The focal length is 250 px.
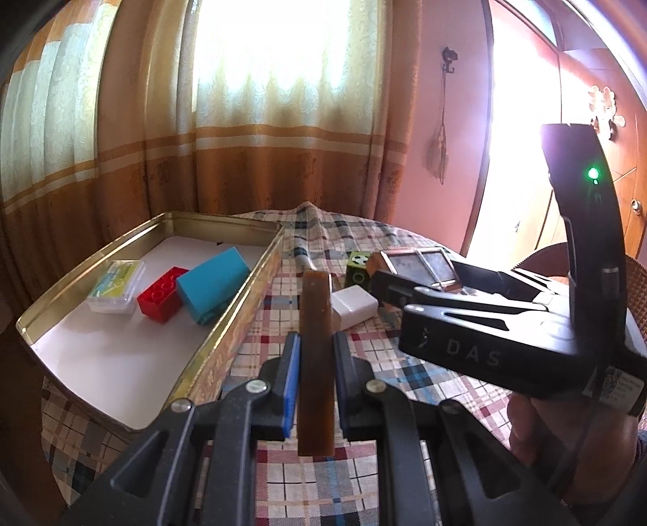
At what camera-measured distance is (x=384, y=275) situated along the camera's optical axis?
0.477ft

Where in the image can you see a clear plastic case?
(116, 292)

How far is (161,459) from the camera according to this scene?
0.138 feet

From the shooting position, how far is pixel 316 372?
107 mm

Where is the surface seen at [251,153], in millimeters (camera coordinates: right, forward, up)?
(-179, 606, 339)

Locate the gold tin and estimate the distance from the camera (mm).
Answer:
[227,324], 157 mm

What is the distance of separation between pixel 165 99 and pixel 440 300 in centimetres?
81.3

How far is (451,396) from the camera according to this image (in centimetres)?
15.9

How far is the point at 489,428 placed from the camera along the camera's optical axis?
126mm

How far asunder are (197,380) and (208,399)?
29 mm

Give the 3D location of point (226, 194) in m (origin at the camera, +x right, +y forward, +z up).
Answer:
(-0.266, 0.673, 0.247)

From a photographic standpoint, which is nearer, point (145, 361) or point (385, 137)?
point (145, 361)

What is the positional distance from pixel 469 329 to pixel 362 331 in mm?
160

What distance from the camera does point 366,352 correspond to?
205 mm

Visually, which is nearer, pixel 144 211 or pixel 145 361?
pixel 145 361

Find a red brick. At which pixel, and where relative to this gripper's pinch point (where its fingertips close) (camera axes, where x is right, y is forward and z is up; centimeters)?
[162,293], offset (-14.4, 6.9, 1.9)

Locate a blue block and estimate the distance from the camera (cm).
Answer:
(212, 289), 19.2 cm

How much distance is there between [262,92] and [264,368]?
680 mm

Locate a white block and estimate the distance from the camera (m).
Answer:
[354, 306], 0.225 m

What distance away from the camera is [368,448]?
0.420ft

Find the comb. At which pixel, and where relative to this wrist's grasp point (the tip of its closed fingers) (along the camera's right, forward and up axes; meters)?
(316, 356), offset (0.001, -0.020, -0.002)

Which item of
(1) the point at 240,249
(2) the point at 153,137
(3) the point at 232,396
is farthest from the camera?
(2) the point at 153,137

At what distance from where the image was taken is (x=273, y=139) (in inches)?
23.97
